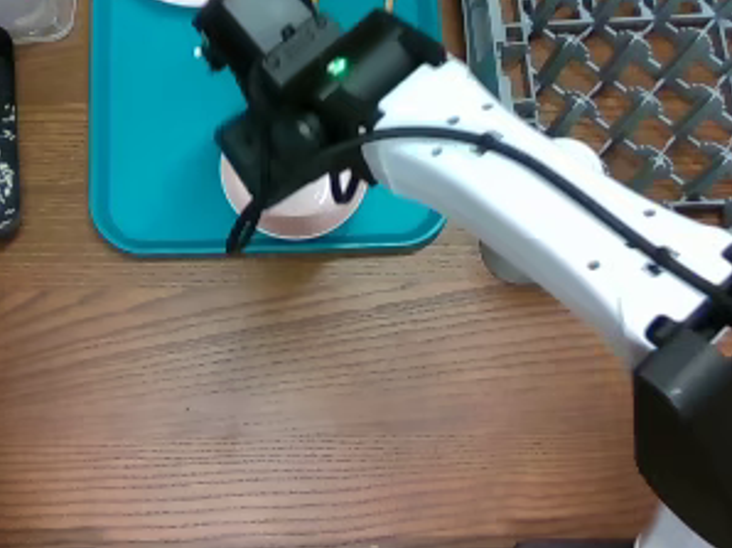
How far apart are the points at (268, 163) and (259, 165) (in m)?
0.007
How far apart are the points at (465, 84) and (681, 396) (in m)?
0.18
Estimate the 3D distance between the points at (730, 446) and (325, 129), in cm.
23.8
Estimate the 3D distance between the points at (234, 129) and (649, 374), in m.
0.37
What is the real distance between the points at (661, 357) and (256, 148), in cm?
35.6
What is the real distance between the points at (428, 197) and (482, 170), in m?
0.05
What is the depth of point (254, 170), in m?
0.74
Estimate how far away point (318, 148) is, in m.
0.58
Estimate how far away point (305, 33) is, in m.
0.63
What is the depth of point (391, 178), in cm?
56.5
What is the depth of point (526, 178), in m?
0.50
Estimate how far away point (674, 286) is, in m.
0.45
